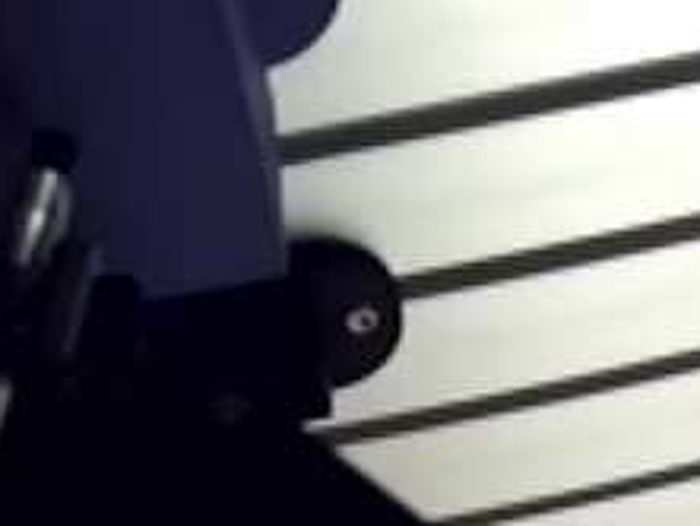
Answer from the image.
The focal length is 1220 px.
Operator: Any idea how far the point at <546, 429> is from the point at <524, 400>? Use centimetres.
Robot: 1.3 cm
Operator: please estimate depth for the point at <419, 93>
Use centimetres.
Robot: 29.5 cm
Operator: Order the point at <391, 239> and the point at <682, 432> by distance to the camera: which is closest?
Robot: the point at <391, 239>
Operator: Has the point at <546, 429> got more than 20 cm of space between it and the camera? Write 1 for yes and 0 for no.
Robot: 1
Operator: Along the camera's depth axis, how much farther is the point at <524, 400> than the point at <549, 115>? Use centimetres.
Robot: 6.1 cm
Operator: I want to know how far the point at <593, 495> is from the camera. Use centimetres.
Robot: 39.4 cm
